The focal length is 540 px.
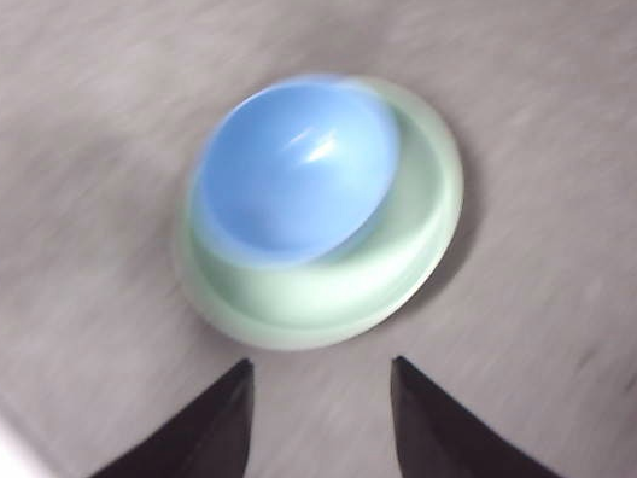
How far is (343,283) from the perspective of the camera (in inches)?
14.36

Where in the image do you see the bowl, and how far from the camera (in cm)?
(299, 169), 40.5 cm

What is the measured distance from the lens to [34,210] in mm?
487

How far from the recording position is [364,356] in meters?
0.344

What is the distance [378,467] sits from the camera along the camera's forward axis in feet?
1.035

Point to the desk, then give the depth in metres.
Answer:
(564, 261), 0.327 metres

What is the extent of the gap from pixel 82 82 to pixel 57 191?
12.0 cm

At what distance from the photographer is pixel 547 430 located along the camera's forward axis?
0.295m

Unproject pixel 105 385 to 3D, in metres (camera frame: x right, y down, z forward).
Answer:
(-0.154, 0.106, 0.395)

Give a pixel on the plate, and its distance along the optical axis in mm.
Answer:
(425, 216), 360 mm

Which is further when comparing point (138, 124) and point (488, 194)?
point (138, 124)

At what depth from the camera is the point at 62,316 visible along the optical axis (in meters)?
0.432

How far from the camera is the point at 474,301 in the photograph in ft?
1.098

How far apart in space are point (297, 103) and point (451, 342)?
0.191 m

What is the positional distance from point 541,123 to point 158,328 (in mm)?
305

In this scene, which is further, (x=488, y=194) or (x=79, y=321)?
(x=79, y=321)

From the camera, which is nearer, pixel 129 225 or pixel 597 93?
pixel 597 93

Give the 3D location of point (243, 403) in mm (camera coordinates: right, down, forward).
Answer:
(-15, 32, 107)

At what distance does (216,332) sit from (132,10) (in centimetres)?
36.1

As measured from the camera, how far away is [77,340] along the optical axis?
0.418 m
